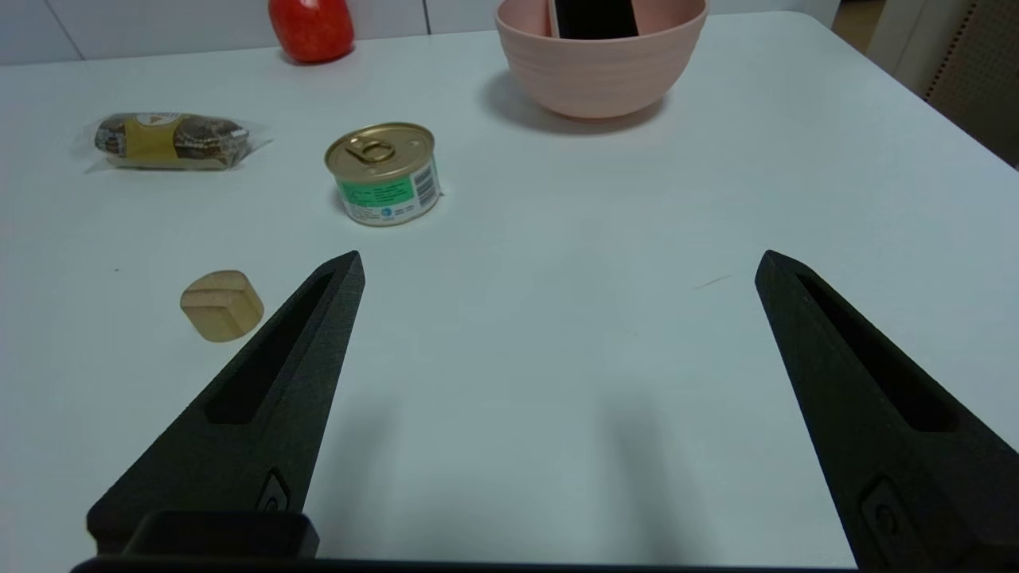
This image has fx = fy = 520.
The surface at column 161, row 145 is 2.1 cm above the tabletop.
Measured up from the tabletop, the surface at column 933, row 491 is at 12.2 cm.
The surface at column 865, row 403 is 11.8 cm above the tabletop.
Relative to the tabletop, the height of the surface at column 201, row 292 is 2.0 cm.
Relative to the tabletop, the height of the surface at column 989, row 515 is 12.3 cm.
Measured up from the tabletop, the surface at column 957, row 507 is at 12.4 cm.
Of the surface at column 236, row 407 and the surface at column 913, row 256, the surface at column 913, row 256 is lower.
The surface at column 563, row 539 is 0.0 cm above the tabletop.
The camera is 18.8 cm above the tabletop.
